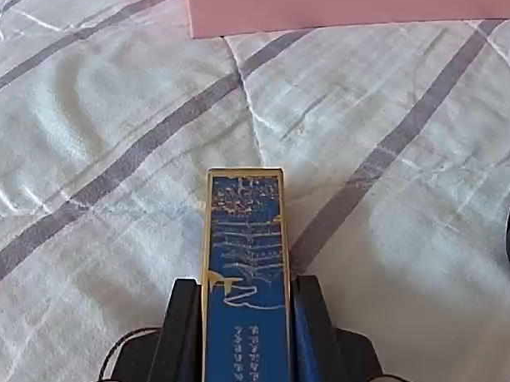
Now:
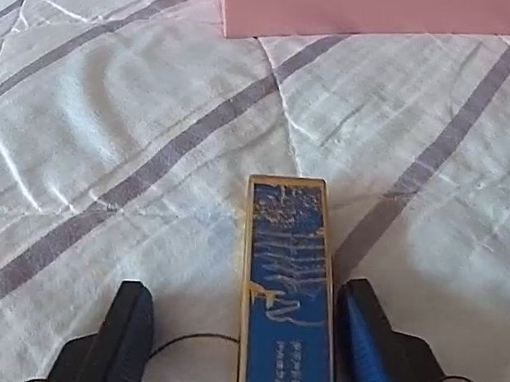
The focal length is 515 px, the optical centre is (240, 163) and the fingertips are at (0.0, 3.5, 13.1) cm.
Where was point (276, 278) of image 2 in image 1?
[233, 266]
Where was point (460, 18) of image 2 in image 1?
[427, 7]
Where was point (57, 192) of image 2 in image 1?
[32, 194]
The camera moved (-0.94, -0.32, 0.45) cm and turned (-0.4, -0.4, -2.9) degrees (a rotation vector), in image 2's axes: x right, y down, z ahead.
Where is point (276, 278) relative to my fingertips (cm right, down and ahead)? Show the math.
Match in image 1: (233, 266)
Lens distortion: small
Corrected for the turn = (233, 266) rotated by (0.4, 0.4, 2.9) degrees = (231, 262)
Shift in x = 231 − 276 = -45 px
Pixels from centre = 231 − 240 = -9 px
Depth = (focal length × move right − pixels from centre × move ahead) / shift = (515 × (-0.94) − (-9) × 0.45) / (-45) = (-484.1 − (-4.05)) / (-45) = -480.05 / (-45) = 10.7 cm
Right of the camera = (x − centre x) × depth / focal length = (276 − 240) × 10.7 / 515 = 0.7 cm
Down from the camera = (y − centre y) × depth / focal length = (278 − 163) × 10.7 / 515 = 2.4 cm
Offset = (right, down, depth) − fingertips = (0.7, 2.4, 10.7) − (0.0, 3.5, 13.1) = (0.7, -1.1, -2.4) cm
If I closed now, would that point be between the fingertips? maybe
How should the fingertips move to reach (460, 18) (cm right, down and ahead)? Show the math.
Match in image 1: (427, 7)
Lens distortion: too large to triangulate
Depth by eye ≈ 19.7 cm
Right of the camera ≈ 9.3 cm
Down from the camera ≈ -6.1 cm
Offset = (right, down, depth) − fingertips = (9.3, -6.1, 19.7) − (0.0, 3.5, 13.1) = (9.3, -9.6, 6.6) cm
If I closed now, would that point be between the fingertips? no
